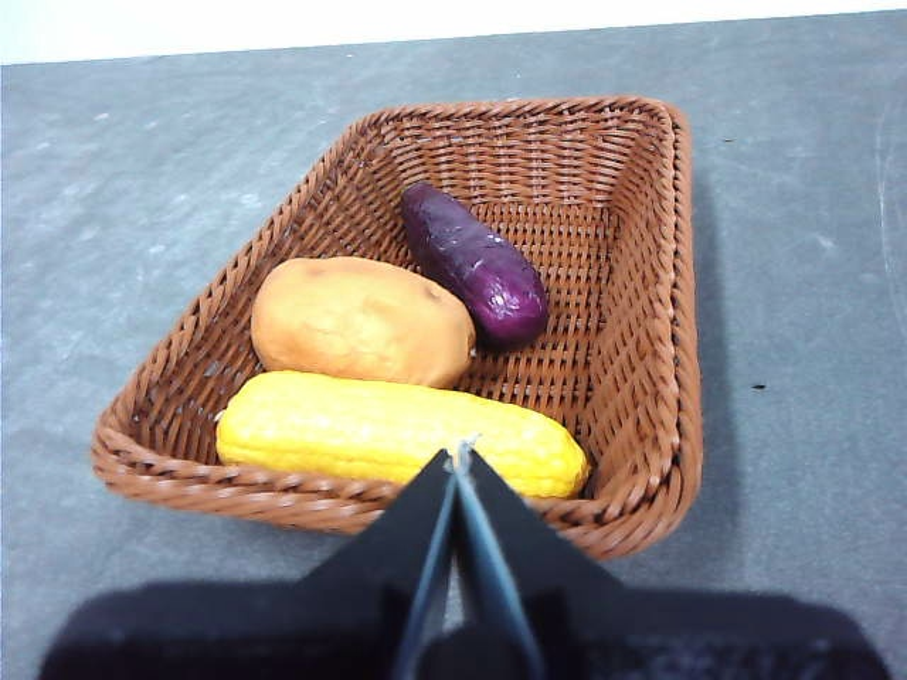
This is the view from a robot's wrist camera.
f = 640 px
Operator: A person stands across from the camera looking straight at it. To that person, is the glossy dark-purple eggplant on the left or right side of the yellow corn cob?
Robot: Left
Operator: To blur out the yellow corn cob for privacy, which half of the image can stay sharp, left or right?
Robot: Right
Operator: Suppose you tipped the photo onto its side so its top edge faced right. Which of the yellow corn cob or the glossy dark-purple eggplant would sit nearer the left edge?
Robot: The yellow corn cob
